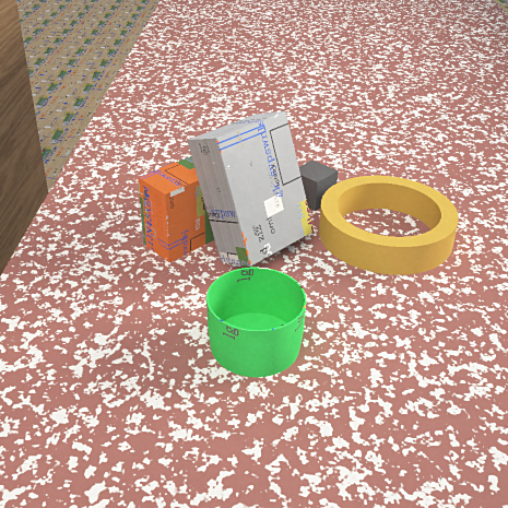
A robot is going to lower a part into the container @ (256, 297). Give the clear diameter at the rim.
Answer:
56 mm.
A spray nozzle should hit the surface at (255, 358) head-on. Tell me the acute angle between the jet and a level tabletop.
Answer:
3°.
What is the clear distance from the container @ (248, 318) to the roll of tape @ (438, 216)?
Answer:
79 mm.
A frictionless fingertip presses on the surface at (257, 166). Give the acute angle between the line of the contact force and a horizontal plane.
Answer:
22°.
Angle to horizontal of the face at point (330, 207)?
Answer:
0°.
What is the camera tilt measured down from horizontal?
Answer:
36°.
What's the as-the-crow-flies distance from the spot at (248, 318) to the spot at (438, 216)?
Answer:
175 mm.
